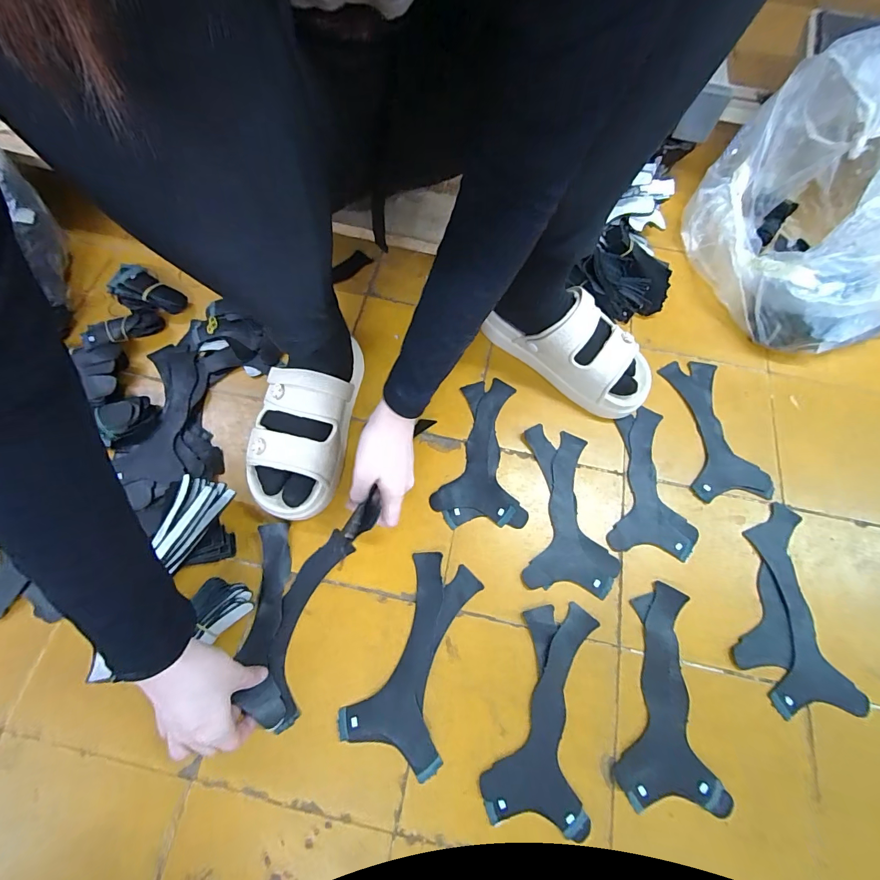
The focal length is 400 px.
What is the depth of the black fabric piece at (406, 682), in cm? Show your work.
Edges: (439, 552), (349, 742)
True size ≈ 22.7 cm
Size in pixels = √((439 - 349)² + (742 - 552)²) = 210 px
Distance = focal length · true size / size in pixels = 400 · 22.7 / 210 = 43.2 cm
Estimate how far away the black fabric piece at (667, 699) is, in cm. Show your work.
Edges: (661, 582), (713, 816)
True size ≈ 25.4 cm
Size in pixels = √((713 - 661)² + (816 - 582)²) = 240 px
Distance = focal length · true size / size in pixels = 400 · 25.4 / 240 = 42.3 cm
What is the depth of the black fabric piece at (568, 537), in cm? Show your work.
Edges: (541, 425), (539, 588)
True size ≈ 20.3 cm
Size in pixels = √((541 - 539)² + (588 - 425)²) = 163 px
Distance = focal length · true size / size in pixels = 400 · 20.3 / 163 = 49.8 cm
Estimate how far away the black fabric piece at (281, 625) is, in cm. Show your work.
Edges: (286, 525), (250, 717)
True size ≈ 21.2 cm
Size in pixels = √((286 - 250)² + (717 - 525)²) = 195 px
Distance = focal length · true size / size in pixels = 400 · 21.2 / 195 = 43.5 cm
